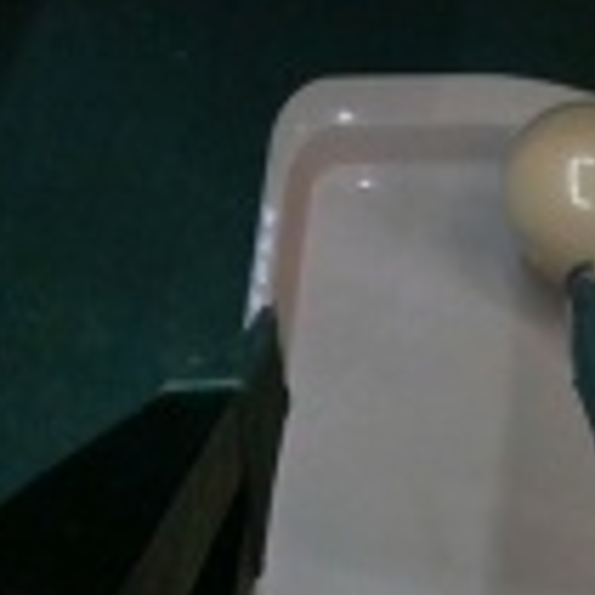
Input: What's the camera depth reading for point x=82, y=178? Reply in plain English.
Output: Measured from the camera, point x=82, y=178 is 29.4 centimeters away.
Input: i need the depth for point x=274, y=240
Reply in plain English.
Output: Point x=274, y=240 sits 27.5 centimeters from the camera.
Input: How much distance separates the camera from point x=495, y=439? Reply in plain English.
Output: The picture puts point x=495, y=439 at a depth of 26.0 centimeters.
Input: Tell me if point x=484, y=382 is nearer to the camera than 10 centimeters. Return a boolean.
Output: False
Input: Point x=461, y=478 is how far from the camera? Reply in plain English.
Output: The picture puts point x=461, y=478 at a depth of 25.9 centimeters.
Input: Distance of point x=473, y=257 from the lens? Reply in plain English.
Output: The distance between the lens and point x=473, y=257 is 27.1 centimeters.
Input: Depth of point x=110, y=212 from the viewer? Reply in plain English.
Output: From the lens, point x=110, y=212 is about 29.1 centimeters away.
